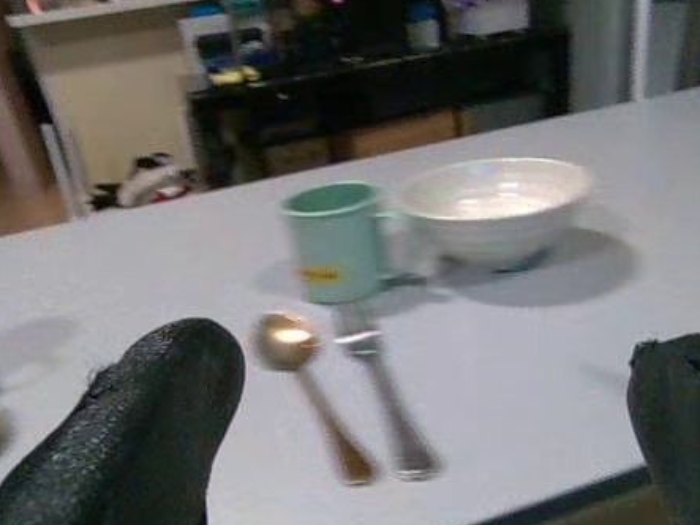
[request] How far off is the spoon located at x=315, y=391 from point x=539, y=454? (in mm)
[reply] 153
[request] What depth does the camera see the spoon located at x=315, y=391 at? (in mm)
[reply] 419
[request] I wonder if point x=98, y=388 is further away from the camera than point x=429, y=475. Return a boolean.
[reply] False
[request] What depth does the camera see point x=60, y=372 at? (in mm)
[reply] 501
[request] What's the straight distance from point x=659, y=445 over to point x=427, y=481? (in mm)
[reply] 256
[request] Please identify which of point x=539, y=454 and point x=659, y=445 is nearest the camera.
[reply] point x=659, y=445
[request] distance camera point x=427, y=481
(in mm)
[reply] 329
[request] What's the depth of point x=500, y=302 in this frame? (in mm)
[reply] 486
